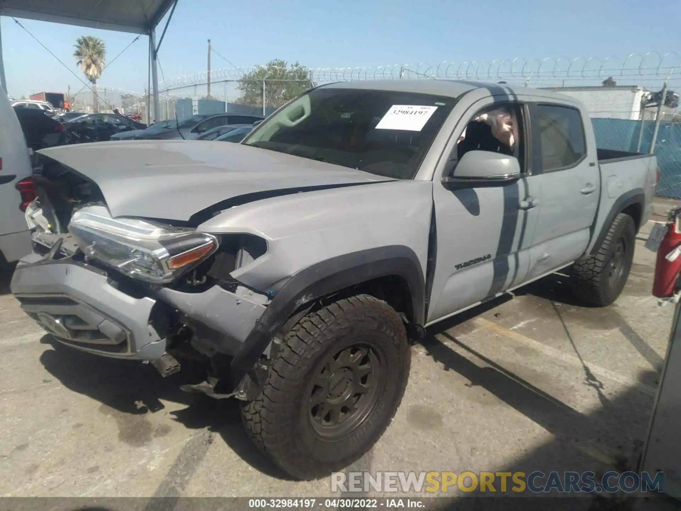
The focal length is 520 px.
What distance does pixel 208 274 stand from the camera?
216cm

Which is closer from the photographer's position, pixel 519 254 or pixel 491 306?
pixel 519 254

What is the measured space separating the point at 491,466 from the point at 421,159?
65.0 inches

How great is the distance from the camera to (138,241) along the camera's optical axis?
2.07 metres

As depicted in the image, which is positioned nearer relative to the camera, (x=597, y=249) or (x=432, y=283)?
(x=432, y=283)

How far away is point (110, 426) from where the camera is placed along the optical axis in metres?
2.76

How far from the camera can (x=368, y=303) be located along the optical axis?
7.97ft

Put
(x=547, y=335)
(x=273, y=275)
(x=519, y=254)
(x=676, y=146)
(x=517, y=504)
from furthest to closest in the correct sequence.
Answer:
(x=676, y=146), (x=547, y=335), (x=519, y=254), (x=517, y=504), (x=273, y=275)

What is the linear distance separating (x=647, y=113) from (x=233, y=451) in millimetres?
14096

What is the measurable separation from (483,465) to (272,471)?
42.6 inches

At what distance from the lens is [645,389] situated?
353 cm

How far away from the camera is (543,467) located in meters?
2.71

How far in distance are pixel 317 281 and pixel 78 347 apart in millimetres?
1168

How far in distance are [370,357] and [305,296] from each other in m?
0.63

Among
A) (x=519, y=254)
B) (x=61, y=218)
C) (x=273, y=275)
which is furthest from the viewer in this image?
(x=519, y=254)

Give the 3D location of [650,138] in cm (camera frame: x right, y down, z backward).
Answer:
(681, -257, -1150)

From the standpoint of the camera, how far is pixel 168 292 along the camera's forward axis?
2.11 meters

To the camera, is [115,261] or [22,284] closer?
[115,261]

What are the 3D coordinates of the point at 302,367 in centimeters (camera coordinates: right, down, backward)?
(-16, 47, -217)

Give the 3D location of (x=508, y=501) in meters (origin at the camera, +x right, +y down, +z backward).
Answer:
(0.80, 1.17, -2.48)

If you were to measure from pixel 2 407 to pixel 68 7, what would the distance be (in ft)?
40.4

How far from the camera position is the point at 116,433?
2.71m

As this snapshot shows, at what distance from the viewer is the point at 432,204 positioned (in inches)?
109
